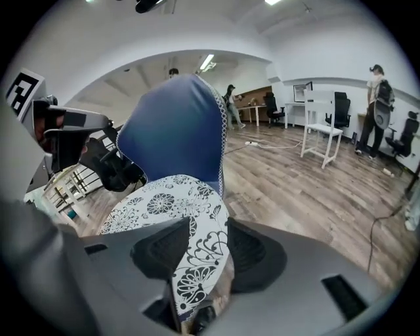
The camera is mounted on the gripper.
What's the extra depth of pixel [293, 137] beyond the cushion @ [177, 132] (cm)? Roughly is fine. Just the number.
136
What's the extra depth of pixel [256, 172] beyond pixel [280, 191] (cm)? Roughly is fine. Just the number.
29
What's the extra depth of pixel [291, 104] beyond pixel [257, 209] (cm)? Roughly is fine. Just the number.
121
What's the extra depth of pixel [226, 81] beyond pixel [128, 139] (cm)? Roughly is fine. Just the number.
353
How distant is the cushion @ [177, 132] from pixel [257, 209] (cm)? Roughly is fine. Just the number.
72
